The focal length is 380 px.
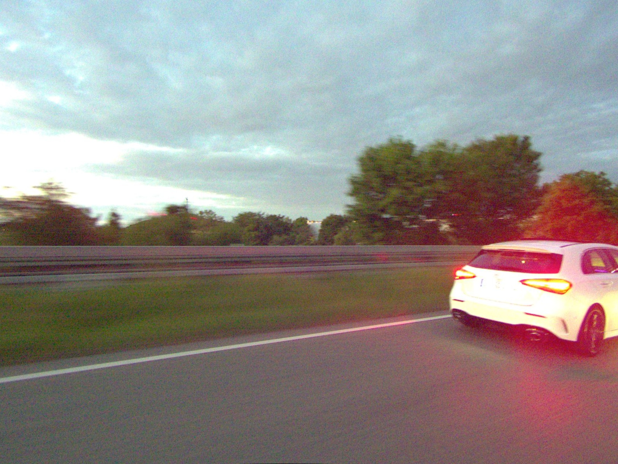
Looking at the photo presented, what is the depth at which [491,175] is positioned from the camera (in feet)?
108

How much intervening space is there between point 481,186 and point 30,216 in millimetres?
30079

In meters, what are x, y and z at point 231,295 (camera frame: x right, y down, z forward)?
(-1.39, 1.08, 6.69)

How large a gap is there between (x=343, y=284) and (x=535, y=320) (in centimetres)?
481

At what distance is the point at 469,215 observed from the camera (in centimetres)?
3352

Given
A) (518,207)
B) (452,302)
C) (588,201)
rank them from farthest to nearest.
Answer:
(588,201) > (518,207) > (452,302)

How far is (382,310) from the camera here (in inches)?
277

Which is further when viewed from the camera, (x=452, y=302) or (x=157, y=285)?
(x=157, y=285)

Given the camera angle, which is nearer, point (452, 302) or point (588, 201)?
point (452, 302)

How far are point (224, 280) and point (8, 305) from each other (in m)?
3.68

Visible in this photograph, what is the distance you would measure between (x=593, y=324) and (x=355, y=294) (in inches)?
161

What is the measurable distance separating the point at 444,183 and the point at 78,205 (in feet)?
76.3

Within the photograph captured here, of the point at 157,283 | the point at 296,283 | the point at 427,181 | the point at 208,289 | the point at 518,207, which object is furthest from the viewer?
the point at 518,207

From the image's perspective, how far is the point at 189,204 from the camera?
41174mm

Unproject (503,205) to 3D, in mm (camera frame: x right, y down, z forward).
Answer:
(16627, -2214, 33639)

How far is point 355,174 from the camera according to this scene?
3221 cm

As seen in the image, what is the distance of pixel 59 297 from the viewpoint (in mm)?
5846

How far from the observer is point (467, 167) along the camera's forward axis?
28.5 metres

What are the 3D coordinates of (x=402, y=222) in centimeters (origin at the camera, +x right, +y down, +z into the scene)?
(720, -74, 2989)

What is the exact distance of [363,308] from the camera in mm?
6952

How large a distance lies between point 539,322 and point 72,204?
65.8 feet

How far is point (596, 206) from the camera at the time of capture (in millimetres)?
44833

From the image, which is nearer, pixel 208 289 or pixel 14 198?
pixel 208 289
